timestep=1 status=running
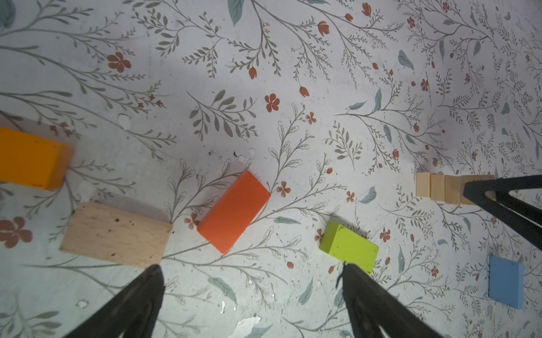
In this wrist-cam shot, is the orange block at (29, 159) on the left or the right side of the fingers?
Left.

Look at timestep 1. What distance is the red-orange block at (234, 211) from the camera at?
~6.1 inches.

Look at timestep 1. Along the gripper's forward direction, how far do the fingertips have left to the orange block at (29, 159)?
~1.8 inches.

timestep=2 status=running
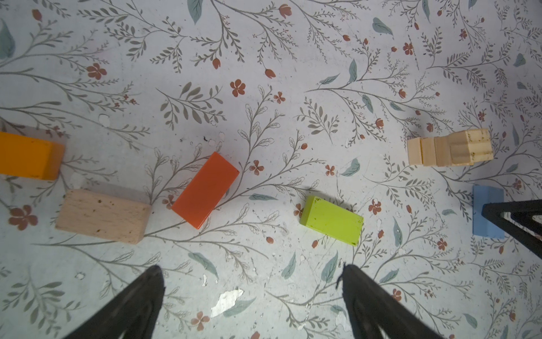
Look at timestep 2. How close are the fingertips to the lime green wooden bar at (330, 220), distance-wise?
~4.9 inches.

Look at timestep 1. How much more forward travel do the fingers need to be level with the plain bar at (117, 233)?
~1.4 inches.

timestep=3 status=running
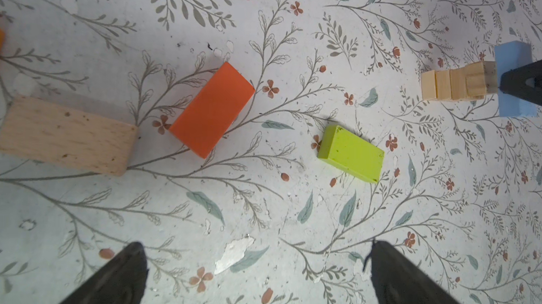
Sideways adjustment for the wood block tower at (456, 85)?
Right 7.9 inches.

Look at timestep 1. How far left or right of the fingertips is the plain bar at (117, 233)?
Left 3.6 inches.

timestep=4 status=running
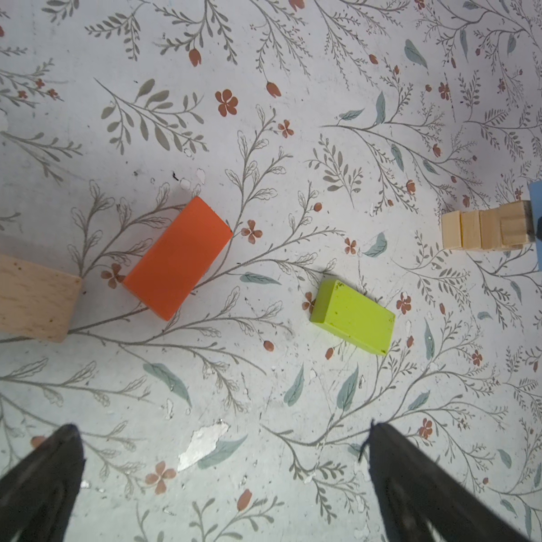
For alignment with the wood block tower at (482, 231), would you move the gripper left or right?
Right.

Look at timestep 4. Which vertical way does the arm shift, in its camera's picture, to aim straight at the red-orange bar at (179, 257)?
Up.

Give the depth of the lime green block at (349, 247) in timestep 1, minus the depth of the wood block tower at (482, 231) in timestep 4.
-2.2 inches.

